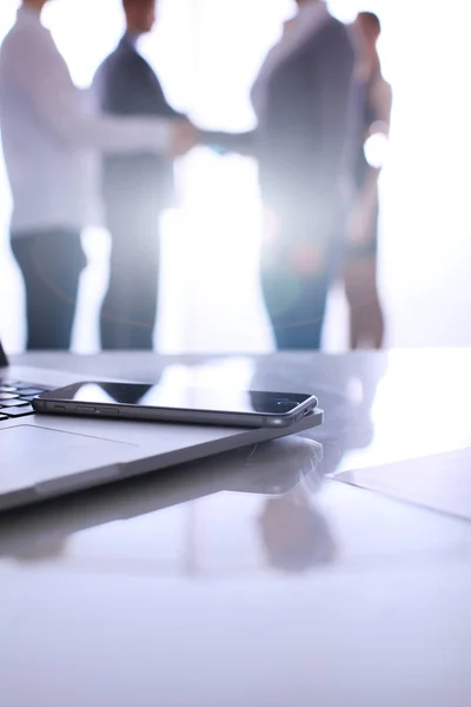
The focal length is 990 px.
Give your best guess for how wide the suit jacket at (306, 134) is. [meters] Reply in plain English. 0.52 m or so.
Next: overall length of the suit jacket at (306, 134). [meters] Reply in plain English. Best guess, 0.78 m.
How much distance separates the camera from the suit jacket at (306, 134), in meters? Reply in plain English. The camera is 3.51 m from the suit jacket at (306, 134).
